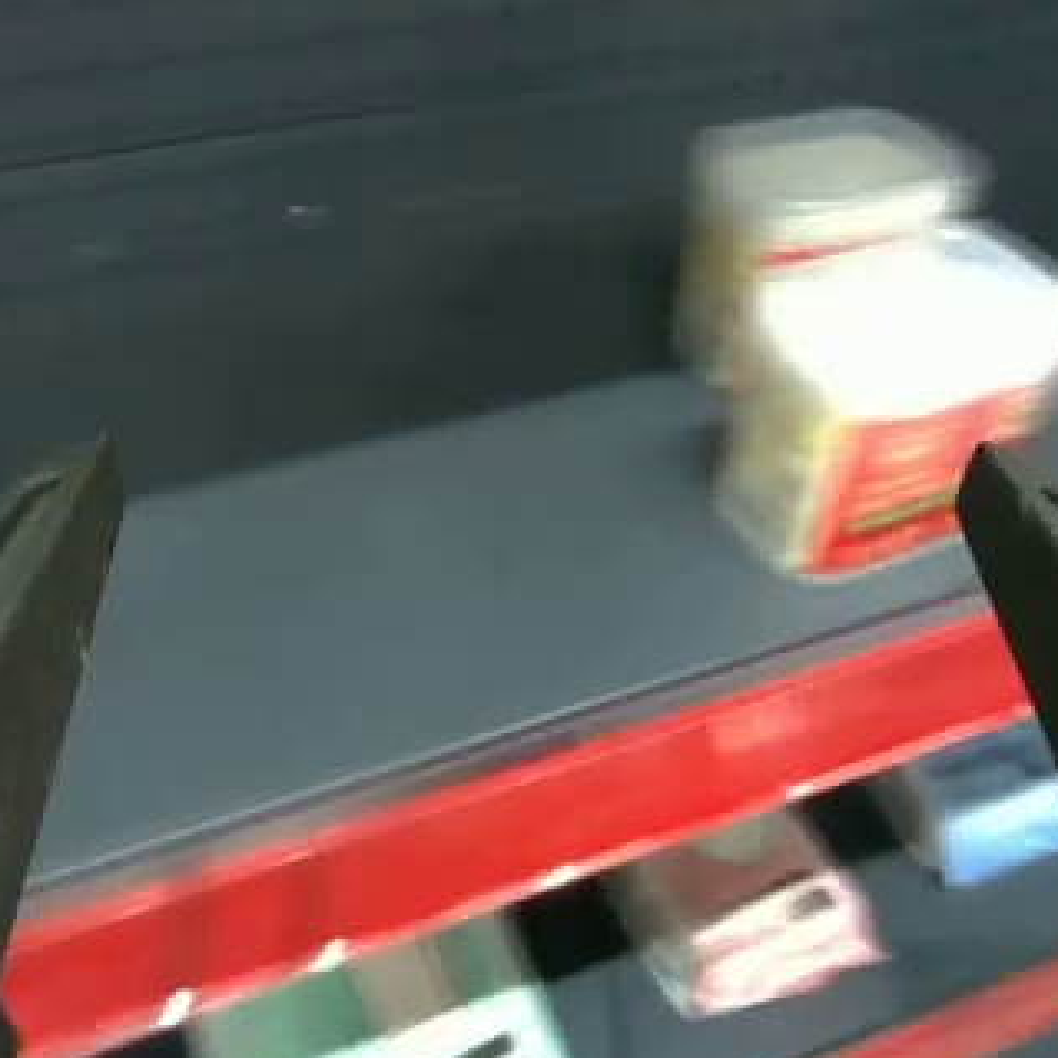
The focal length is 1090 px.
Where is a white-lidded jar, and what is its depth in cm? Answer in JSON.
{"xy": [920, 339], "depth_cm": 29.7}
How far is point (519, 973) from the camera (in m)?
0.570
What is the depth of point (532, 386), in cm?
40.2
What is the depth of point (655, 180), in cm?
52.9
